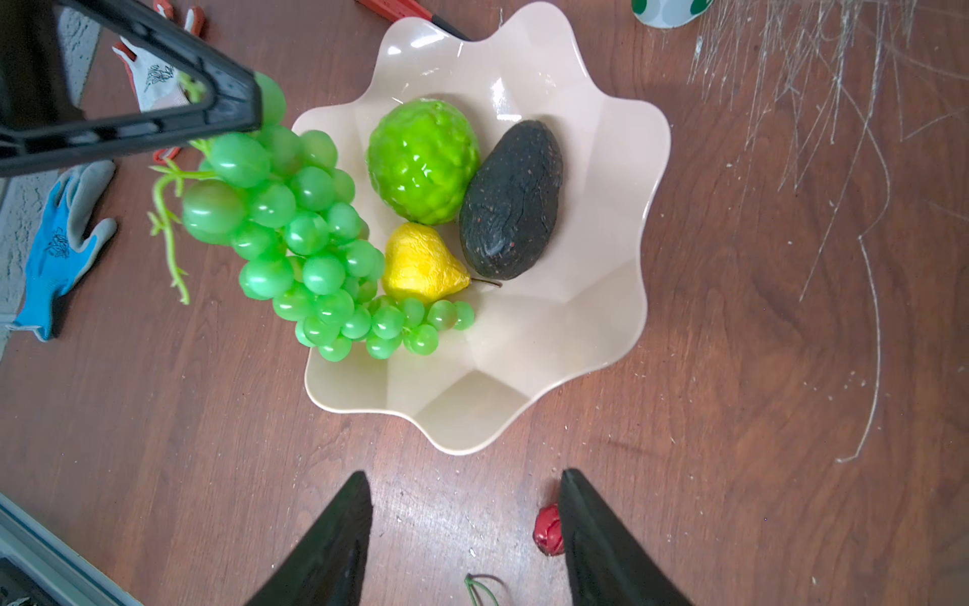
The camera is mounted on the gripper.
**Question:** Position of the pear w.r.t. the fingertips, camera axes x right, y down, z forward, in metres.
**Answer:** (-0.029, -0.068, 0.120)

**Question:** Tell me where the grapes is, measured from the fingertips: x, y, z in metres, camera axes x right, y down, z forward.
**Answer:** (-0.077, -0.073, 0.071)

**Question:** What would the coordinates of the avocado be in the camera's reference frame (x right, y down, z forward), in metres?
**Answer:** (0.025, -0.049, 0.190)

